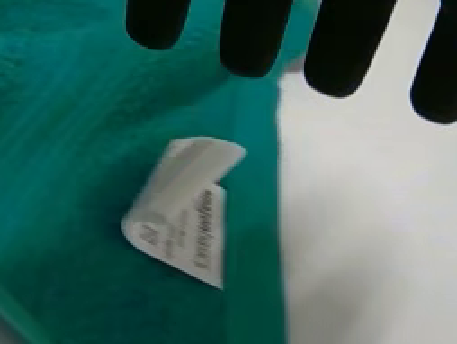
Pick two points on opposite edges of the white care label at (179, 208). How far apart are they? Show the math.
Physical size ~ 3.6 cm
Edge pixels: (171, 263), (191, 138)
Size in pixels = sqrt((191 - 171)**2 + (263 - 138)**2) = 127 px
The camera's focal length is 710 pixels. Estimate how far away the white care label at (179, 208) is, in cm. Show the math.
Depth = focal length * physical size / size in pixels = 710 * 3.6 / 127 = 20.1 cm
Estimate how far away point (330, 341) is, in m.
0.193
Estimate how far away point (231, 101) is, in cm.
25.4
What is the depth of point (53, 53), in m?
0.220
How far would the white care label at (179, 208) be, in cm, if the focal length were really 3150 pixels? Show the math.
Depth = focal length * physical size / size in pixels = 3150 * 3.6 / 127 = 89.3 cm
